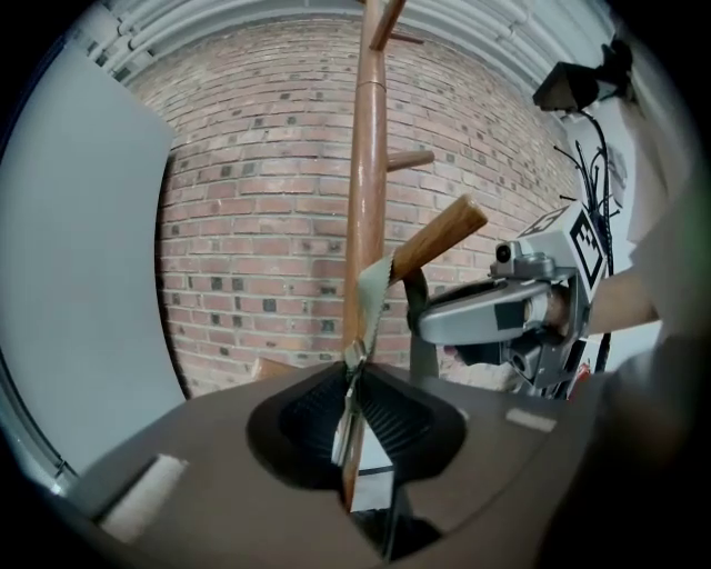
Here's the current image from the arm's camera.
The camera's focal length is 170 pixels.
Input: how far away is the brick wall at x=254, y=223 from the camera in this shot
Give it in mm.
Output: 425 mm
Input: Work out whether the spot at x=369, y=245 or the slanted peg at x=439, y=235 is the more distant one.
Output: the spot at x=369, y=245
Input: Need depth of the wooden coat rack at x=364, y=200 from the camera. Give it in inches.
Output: 4.8 in
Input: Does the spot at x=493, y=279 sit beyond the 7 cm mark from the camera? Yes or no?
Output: yes
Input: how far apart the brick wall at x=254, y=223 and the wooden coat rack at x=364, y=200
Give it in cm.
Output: 43.4 cm
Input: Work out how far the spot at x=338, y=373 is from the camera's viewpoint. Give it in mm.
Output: 97 mm
